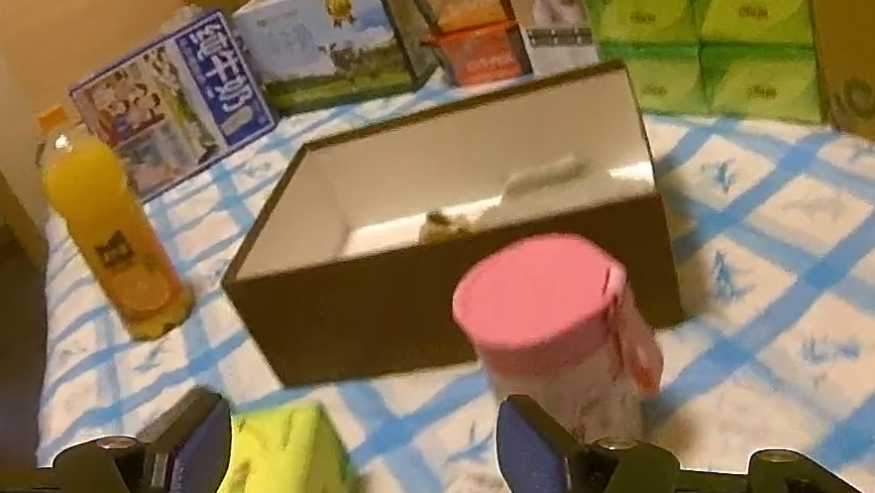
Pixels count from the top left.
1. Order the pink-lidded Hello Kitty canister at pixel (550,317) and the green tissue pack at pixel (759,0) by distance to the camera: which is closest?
The pink-lidded Hello Kitty canister.
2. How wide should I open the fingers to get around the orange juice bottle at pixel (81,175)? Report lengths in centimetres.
8.1 cm.
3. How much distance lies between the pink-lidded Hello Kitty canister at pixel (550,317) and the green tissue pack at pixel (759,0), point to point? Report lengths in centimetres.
46.1 cm.
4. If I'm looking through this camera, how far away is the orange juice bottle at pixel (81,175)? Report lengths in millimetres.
728 mm.
